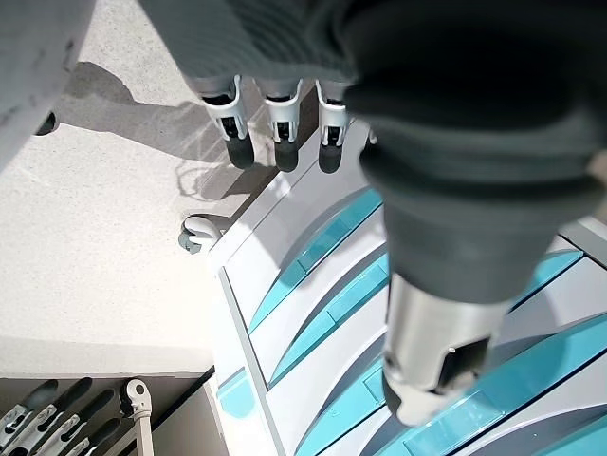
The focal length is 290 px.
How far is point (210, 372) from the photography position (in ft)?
4.508

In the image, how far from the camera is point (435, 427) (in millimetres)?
317

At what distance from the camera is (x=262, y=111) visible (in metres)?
0.724

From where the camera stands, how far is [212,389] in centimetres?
142.2

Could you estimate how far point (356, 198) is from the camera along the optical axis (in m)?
0.499

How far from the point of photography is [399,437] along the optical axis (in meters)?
0.338

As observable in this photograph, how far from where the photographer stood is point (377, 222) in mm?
454

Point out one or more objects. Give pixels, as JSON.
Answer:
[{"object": "drawer fronts", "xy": [332, 286]}]

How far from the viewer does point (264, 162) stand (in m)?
0.816
